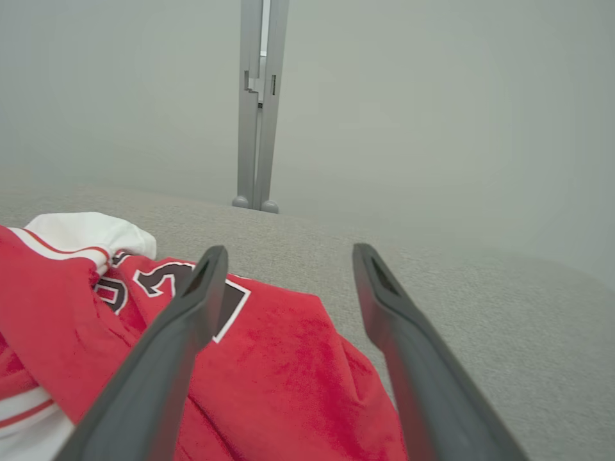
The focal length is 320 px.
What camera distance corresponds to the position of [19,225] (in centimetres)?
29.7

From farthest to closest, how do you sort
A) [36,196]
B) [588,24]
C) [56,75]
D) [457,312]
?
[56,75] > [588,24] > [36,196] > [457,312]

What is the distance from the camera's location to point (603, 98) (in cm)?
57.2

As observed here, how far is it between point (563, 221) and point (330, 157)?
0.499 metres

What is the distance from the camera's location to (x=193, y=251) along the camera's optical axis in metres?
0.304

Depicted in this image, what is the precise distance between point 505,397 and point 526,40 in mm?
574

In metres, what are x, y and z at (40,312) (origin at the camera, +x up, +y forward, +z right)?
(-0.047, 0.165, -0.153)

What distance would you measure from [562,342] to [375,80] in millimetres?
483

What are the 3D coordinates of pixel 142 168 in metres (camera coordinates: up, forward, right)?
(0.147, 0.707, -0.386)

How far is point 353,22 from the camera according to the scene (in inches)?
21.33

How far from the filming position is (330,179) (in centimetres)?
68.6

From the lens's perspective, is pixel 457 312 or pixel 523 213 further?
pixel 523 213

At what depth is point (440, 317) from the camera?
0.941ft

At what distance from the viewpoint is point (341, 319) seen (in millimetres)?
261

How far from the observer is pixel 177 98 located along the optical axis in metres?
0.624

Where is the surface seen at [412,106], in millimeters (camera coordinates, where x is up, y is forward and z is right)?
(229, 602, 194)

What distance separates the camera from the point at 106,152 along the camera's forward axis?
0.695m

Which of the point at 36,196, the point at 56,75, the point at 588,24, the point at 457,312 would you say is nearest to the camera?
the point at 457,312

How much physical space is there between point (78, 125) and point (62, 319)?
696 mm

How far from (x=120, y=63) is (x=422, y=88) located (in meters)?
0.587

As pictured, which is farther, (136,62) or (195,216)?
(136,62)

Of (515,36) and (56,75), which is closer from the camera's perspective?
(515,36)

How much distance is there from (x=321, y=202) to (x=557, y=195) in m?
0.468
